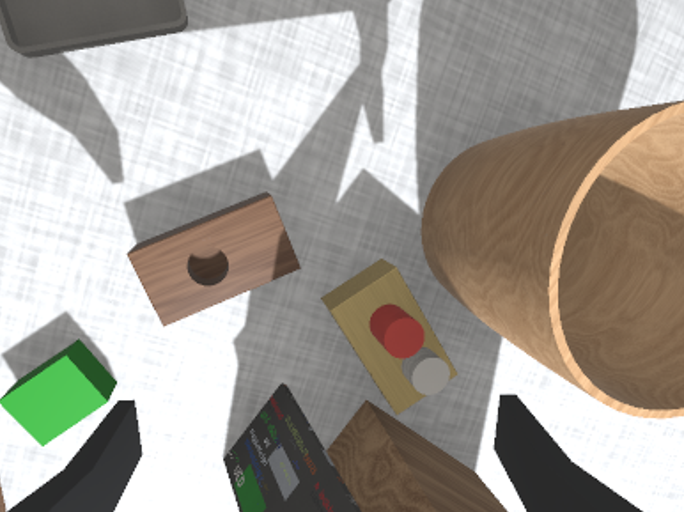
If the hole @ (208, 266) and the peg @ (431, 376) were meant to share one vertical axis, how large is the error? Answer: 4 inches
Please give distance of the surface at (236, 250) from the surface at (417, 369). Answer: 4 inches
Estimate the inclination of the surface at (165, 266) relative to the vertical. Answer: 90°
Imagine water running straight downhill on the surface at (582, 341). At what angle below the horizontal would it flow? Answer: 87°
